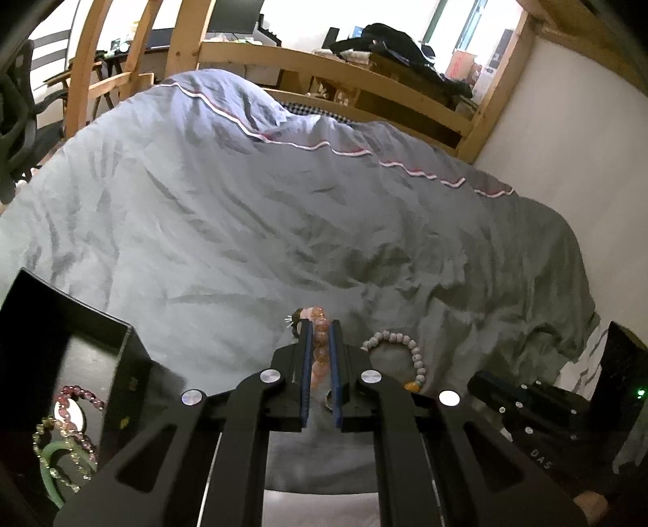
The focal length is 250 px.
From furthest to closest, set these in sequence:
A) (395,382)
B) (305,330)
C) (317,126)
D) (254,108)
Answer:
(317,126) → (254,108) → (305,330) → (395,382)

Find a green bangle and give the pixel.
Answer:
(51, 470)

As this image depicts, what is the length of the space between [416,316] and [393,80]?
0.752 metres

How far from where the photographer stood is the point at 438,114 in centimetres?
70.7

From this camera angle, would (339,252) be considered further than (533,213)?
No

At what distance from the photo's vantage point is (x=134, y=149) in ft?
0.732

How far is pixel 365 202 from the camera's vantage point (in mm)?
341

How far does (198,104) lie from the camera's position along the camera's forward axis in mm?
306

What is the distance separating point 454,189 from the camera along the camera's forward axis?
48.7cm

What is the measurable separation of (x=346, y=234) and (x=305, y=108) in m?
0.564

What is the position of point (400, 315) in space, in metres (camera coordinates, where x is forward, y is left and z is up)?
(0.248, -0.082, -0.047)

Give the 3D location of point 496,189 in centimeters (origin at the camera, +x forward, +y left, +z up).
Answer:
(57.8, -51.4, 23.6)

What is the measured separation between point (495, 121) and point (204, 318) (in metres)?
1.160

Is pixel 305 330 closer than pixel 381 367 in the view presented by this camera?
Yes

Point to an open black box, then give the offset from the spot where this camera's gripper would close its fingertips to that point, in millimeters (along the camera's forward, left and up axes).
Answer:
[122,365], offset (-35, 108, -17)

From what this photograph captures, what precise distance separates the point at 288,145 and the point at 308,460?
442 millimetres

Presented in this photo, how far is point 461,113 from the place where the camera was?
2.447 feet

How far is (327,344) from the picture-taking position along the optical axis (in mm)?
122

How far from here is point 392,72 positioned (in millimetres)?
643
